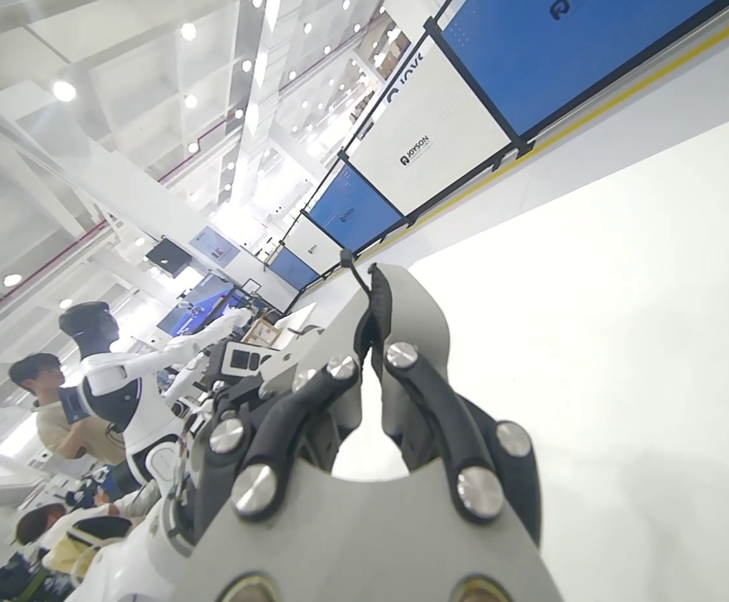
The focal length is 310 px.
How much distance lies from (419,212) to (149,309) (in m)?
6.161

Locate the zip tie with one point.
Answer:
(348, 259)

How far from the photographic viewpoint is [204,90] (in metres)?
6.590

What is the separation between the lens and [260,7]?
6351mm

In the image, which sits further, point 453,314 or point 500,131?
point 500,131

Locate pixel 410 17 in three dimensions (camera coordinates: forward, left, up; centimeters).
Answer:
(702.9, -120.9, 708.5)

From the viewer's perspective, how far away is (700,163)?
0.873ft

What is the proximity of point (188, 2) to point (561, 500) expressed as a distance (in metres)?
8.312

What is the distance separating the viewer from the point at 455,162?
244.4 cm

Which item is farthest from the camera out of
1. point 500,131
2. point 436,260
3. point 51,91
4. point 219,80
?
point 219,80

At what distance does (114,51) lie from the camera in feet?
15.859

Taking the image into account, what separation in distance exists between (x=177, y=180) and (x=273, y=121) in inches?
105.67

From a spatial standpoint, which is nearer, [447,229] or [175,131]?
[447,229]

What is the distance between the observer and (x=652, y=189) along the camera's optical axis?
11.56 inches

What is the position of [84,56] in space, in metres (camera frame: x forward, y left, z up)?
(4.606, 4.358, 3.823)

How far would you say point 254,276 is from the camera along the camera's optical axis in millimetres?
4974

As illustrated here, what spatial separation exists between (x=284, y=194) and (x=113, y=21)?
3.866 metres

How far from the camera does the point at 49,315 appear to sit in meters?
6.103
